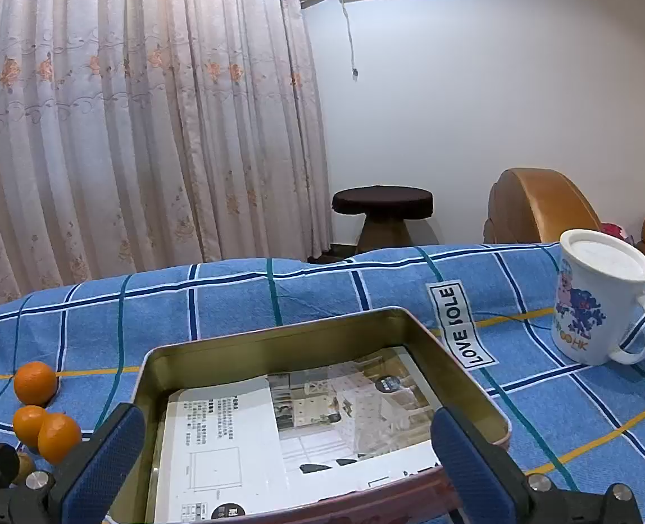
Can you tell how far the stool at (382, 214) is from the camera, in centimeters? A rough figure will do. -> 197
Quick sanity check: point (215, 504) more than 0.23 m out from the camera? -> Nope
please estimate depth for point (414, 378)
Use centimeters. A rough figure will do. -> 24
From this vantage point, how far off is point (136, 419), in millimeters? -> 88
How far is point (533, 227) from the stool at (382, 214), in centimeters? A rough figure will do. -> 103
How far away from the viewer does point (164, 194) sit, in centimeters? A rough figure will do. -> 123
